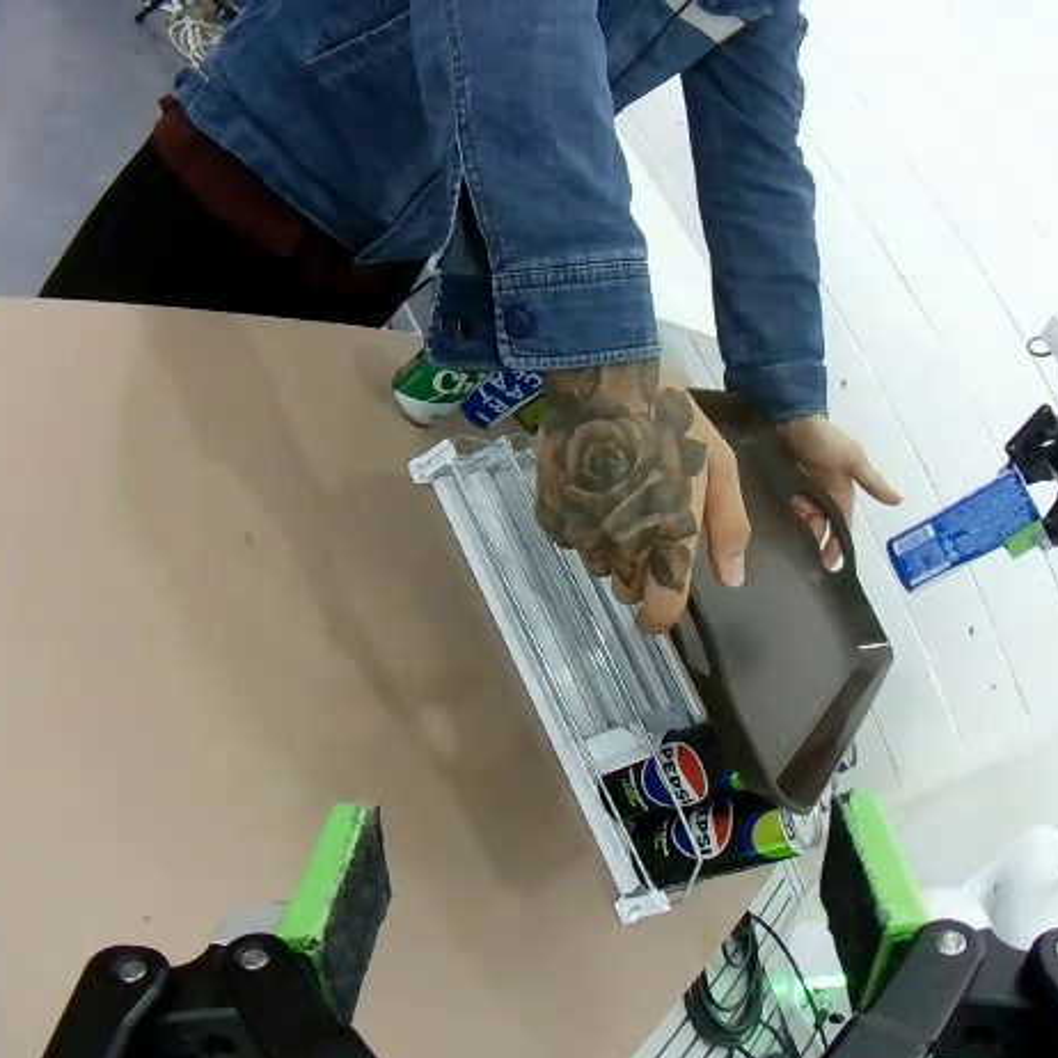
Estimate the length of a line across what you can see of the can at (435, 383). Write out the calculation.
True span ~ 5.2 cm
Opposite edges: (412, 360), (459, 406)
Apparent span = sqrt((459 - 412)**2 + (406 - 360)**2) = 66 px
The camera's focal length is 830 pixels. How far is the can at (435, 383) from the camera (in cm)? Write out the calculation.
Distance = focal length * true span / apparent span = 830 * 5.2 / 66 = 65.4 cm
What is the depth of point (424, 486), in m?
0.615
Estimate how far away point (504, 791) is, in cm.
54.0
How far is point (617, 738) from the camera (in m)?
0.592
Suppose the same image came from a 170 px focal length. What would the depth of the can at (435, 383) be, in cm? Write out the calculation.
Distance = focal length * true span / apparent span = 170 * 5.2 / 66 = 13.4 cm
